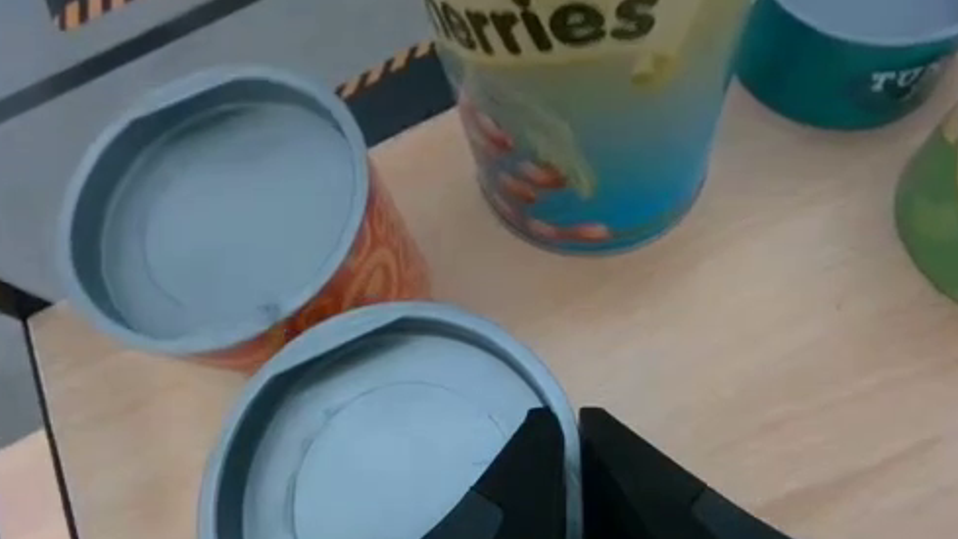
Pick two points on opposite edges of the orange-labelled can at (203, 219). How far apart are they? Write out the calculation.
Real span ≈ 6.3 cm
Endpoints: (112, 334), (315, 80)
Apparent span = √((315 - 112)² + (334 - 80)²) = 325 px
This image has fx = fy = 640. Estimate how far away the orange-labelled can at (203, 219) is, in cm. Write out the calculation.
Depth = focal length · real span / apparent span = 640 · 6.3 / 325 = 12.4 cm
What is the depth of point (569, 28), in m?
0.097
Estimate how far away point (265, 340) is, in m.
0.118
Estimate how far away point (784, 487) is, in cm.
14.6
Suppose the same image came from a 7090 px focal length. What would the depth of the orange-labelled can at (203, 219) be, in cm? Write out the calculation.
Depth = focal length · real span / apparent span = 7090 · 6.3 / 325 = 137.4 cm
